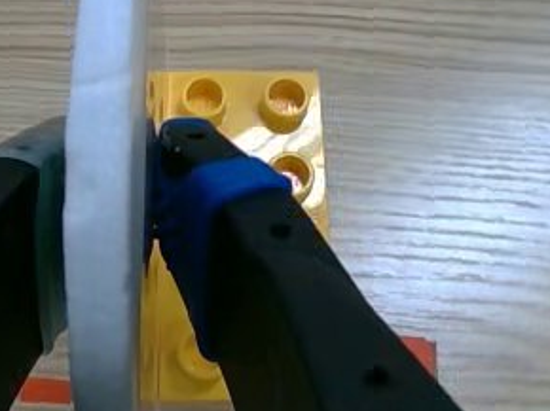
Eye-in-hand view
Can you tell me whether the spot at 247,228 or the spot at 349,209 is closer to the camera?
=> spot at 247,228
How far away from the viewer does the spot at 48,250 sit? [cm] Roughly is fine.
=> 10
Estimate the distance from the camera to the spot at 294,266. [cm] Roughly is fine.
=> 8
